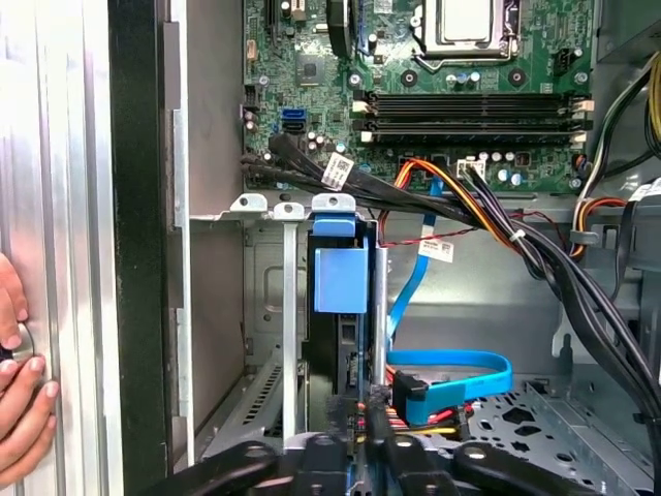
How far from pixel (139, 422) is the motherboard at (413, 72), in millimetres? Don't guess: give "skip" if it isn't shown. 268 millimeters
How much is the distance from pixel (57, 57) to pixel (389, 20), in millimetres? 266 millimeters
